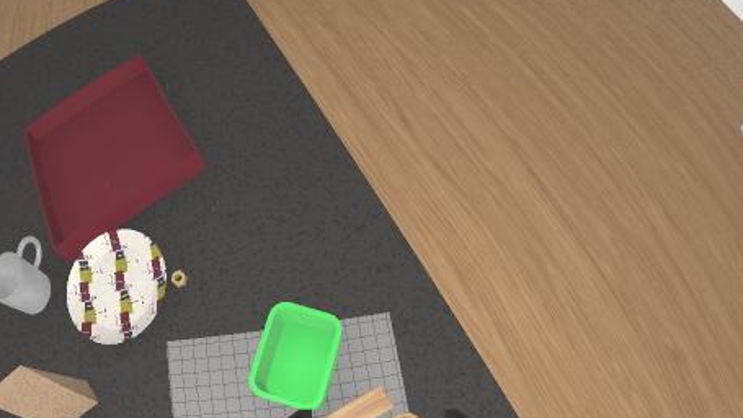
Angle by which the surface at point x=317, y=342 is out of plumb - 90 degrees
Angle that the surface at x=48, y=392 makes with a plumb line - 13 degrees
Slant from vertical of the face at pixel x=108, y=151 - 90 degrees
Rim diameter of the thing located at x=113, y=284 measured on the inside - 0.173 metres
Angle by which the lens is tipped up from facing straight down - 28 degrees
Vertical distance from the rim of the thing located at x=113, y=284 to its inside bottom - 0.012 metres
